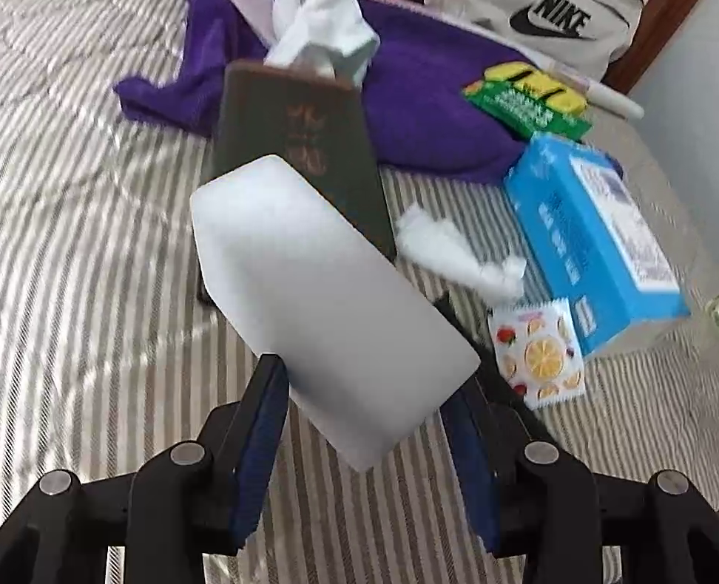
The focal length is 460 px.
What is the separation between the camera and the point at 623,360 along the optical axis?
29.2 cm

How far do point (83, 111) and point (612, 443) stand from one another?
0.408m

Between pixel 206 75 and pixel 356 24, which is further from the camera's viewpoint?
pixel 356 24

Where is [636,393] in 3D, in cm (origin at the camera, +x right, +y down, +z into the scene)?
(20.1, 7.9, 28.2)

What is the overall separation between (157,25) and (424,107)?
245mm

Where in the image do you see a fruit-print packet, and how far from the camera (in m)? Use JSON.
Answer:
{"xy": [537, 352], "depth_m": 0.255}

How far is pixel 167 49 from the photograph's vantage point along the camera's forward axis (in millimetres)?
297

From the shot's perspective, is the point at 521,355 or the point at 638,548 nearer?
the point at 638,548

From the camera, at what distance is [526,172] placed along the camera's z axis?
0.313 metres

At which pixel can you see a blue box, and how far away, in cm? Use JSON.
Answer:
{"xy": [592, 234], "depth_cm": 25.7}

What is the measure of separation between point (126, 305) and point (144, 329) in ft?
0.051

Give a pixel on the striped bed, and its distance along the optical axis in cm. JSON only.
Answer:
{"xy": [1, 256], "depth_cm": 17.5}

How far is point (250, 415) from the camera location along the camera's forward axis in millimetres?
87

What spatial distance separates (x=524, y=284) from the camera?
294 millimetres

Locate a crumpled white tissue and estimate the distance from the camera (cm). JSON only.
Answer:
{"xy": [459, 249], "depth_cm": 26.6}

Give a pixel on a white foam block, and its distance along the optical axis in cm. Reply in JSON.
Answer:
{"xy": [326, 301], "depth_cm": 10.2}

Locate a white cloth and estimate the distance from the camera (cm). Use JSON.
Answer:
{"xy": [319, 20], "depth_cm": 26.9}

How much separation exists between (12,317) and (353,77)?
0.286 metres

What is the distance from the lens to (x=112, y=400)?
17.0 cm

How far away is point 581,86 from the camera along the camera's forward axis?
51.6 cm

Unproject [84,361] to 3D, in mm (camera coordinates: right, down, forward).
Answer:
(-120, 33, 172)

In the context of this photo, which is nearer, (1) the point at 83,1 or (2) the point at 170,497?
(2) the point at 170,497

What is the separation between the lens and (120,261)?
0.662 ft
